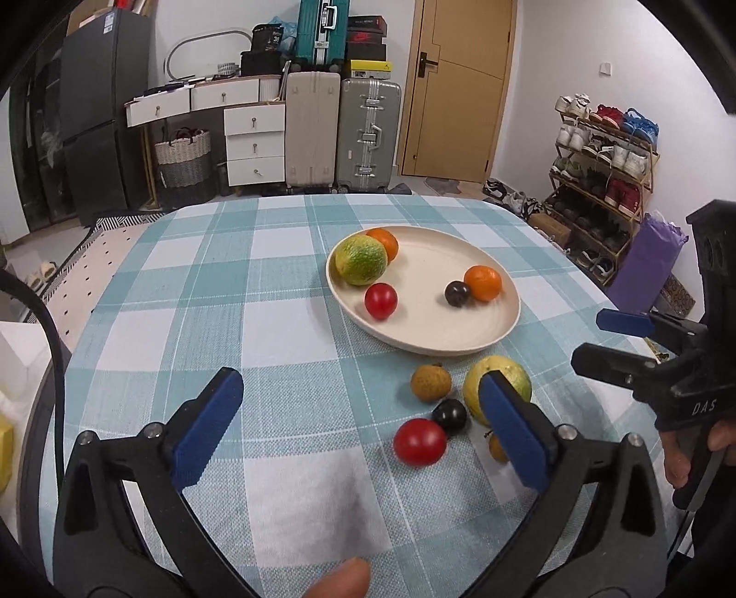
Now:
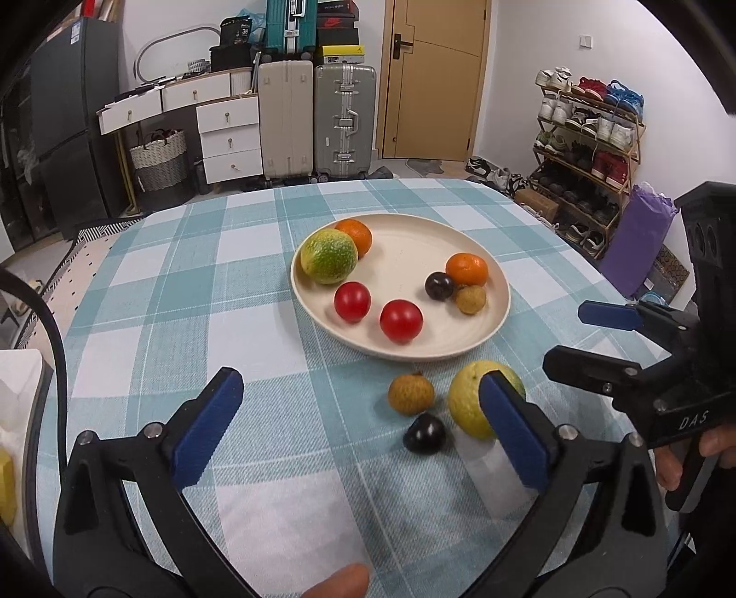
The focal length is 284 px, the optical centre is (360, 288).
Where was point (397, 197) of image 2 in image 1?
[419, 212]
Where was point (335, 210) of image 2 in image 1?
[362, 220]
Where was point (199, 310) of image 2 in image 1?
[234, 298]
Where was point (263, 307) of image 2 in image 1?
[296, 300]
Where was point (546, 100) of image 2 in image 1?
[564, 126]
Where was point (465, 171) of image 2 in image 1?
[482, 193]
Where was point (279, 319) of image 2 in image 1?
[312, 311]
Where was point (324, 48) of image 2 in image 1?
[353, 63]
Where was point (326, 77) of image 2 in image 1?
[353, 90]
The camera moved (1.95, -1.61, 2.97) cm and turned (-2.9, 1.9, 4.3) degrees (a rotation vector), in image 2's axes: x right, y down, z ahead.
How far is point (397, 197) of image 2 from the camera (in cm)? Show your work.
Same point in image 1: (419, 212)
Lens distortion: small
Corrected for the turn = (419, 212) rotated by (2.9, -1.9, -4.3) degrees = (404, 193)
Parallax in x = 404 − 397 = 7 px, too small to triangulate
Estimated depth ≈ 49.4 cm
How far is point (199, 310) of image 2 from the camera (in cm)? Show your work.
Same point in image 1: (234, 298)
Lens distortion: too large to triangulate
Estimated depth ≈ 27.4 cm
